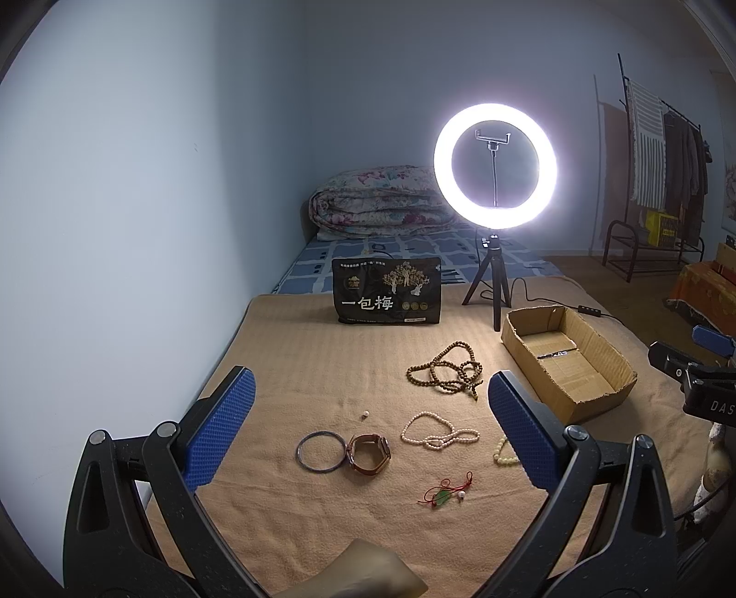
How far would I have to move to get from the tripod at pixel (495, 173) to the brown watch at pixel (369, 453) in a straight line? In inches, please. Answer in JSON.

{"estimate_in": 21.5}

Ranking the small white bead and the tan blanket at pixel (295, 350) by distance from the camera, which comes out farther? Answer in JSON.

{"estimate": "tan blanket"}

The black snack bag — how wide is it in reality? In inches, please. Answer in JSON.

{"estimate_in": 5.7}

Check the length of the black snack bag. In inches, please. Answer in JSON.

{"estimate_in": 9.4}

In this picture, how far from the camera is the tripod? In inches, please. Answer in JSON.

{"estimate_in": 19.5}

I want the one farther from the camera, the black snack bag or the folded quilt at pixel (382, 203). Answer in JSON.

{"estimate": "folded quilt"}

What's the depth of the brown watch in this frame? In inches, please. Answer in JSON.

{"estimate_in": 13.2}

